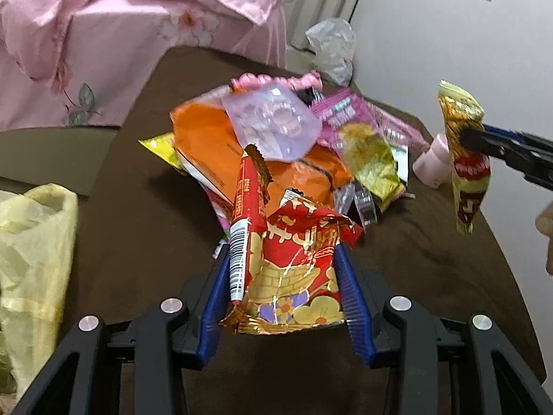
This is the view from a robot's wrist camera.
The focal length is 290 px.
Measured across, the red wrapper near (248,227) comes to 1.5 cm.
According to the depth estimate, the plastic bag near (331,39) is 164.6 cm from the camera.
